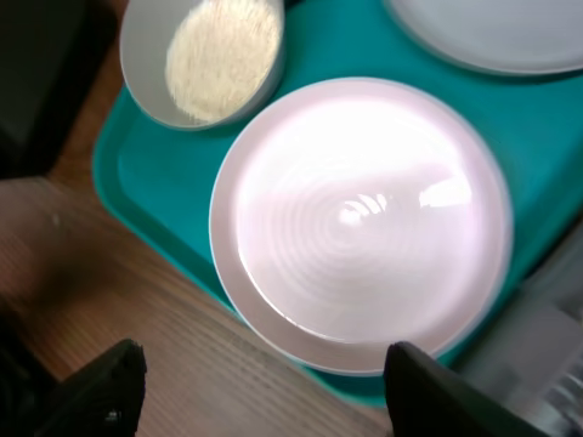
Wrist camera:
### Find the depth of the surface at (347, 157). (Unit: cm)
26.6cm.

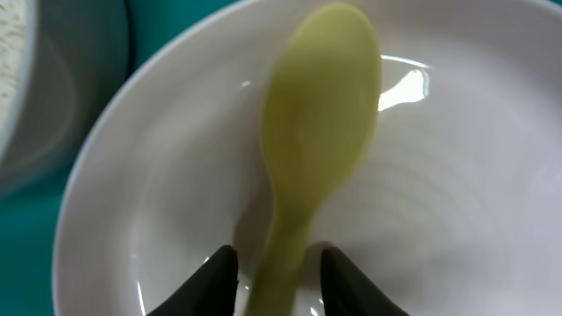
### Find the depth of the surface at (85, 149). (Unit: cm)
7.8cm.

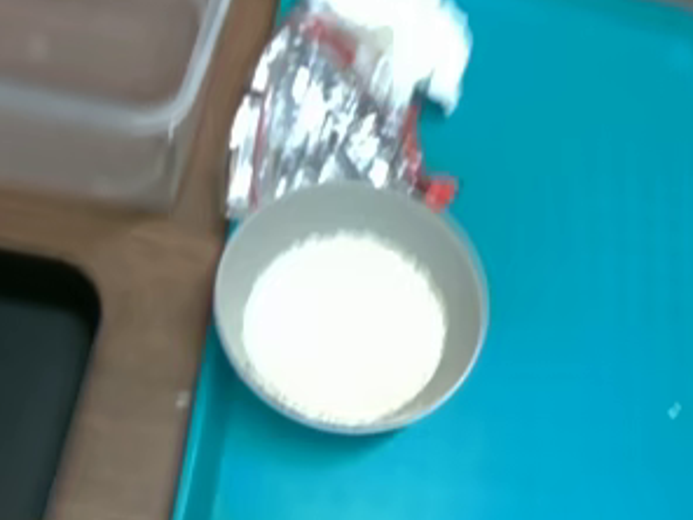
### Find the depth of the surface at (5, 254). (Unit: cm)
35.4cm.

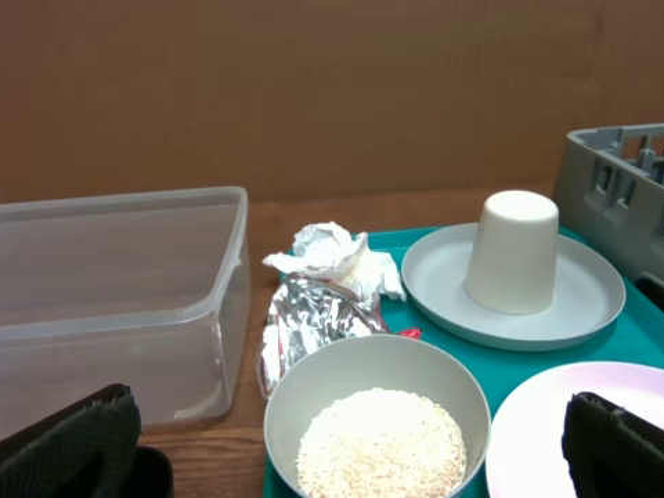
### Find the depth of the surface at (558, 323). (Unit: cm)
35.7cm.

